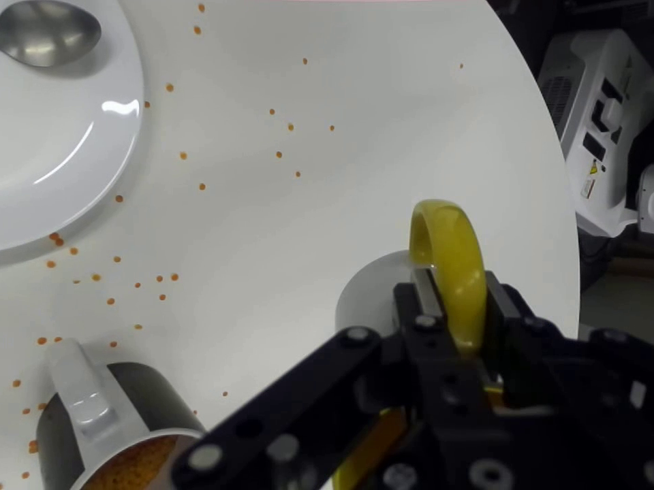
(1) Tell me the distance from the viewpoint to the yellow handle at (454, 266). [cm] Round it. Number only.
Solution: 15
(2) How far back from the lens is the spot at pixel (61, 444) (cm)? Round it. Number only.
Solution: 27
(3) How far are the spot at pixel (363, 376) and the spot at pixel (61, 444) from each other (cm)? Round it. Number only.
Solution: 24
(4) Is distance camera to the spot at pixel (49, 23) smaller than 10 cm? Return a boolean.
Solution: False
